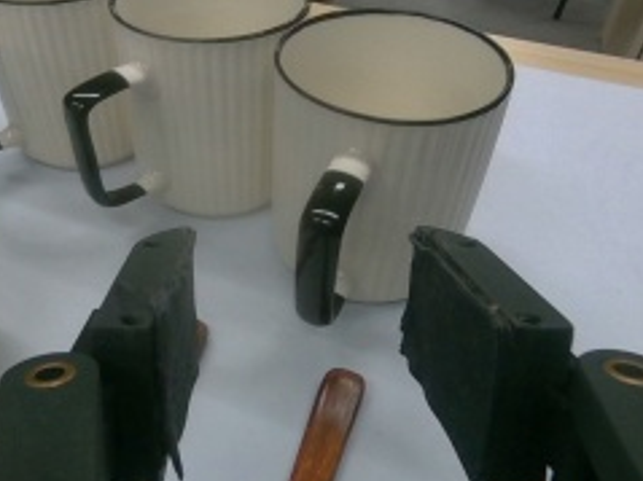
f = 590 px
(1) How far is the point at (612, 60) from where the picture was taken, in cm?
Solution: The depth is 49.0 centimeters.
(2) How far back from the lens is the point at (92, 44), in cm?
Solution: Approximately 25.4 centimeters.
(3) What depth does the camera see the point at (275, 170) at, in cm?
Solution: Approximately 23.3 centimeters.
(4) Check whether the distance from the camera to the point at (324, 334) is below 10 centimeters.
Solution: nope
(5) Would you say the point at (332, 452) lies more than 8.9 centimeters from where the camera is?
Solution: yep
